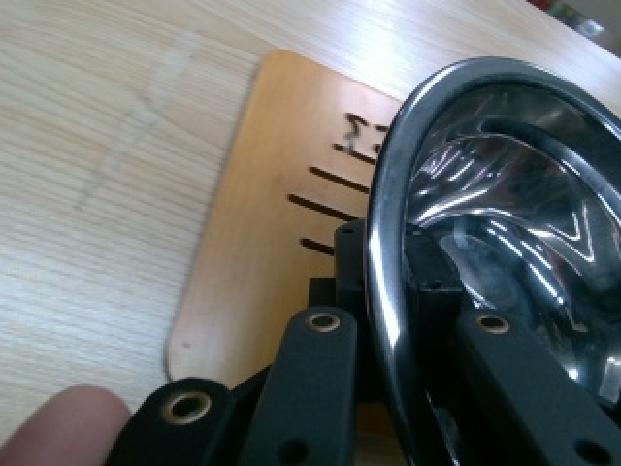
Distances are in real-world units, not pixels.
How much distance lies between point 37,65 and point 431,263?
0.136 metres

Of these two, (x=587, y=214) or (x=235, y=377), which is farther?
(x=587, y=214)

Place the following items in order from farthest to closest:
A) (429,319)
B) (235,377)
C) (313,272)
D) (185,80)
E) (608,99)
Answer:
(608,99)
(185,80)
(313,272)
(235,377)
(429,319)

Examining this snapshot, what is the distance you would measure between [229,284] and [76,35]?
0.103m

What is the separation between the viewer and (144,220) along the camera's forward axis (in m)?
0.127

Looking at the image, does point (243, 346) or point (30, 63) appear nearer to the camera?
point (243, 346)

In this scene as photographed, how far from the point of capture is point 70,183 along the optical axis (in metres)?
0.125

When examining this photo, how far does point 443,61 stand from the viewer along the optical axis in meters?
0.227

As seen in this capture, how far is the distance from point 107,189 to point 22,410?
0.060 m

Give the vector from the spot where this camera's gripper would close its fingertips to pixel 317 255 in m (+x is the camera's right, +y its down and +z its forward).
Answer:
(-0.016, 0.000, 0.025)

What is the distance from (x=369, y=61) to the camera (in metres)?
0.202

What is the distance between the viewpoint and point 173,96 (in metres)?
0.152

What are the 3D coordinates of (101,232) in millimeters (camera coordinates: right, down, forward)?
(-57, 0, 121)

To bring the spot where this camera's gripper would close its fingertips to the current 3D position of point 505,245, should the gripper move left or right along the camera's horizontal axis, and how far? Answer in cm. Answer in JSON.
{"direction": "right", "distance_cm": 5.9}

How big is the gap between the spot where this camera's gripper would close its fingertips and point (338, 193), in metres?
0.047

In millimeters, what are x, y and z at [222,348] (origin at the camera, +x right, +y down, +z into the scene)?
(-23, 31, 115)

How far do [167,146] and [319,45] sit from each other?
93 mm

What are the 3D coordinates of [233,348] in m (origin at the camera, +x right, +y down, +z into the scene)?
(-0.020, 0.031, 0.116)

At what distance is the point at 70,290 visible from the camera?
0.367 feet

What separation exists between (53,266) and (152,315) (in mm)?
27

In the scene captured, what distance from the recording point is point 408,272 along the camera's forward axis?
8.1 cm

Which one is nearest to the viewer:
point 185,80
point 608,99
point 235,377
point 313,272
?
point 235,377

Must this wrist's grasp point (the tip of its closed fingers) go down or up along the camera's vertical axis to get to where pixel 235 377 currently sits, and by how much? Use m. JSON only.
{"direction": "down", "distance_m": 0.030}

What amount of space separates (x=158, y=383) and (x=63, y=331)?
1.03 inches

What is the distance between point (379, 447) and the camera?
0.098 metres

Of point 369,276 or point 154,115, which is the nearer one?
point 369,276

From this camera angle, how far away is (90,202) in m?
0.124
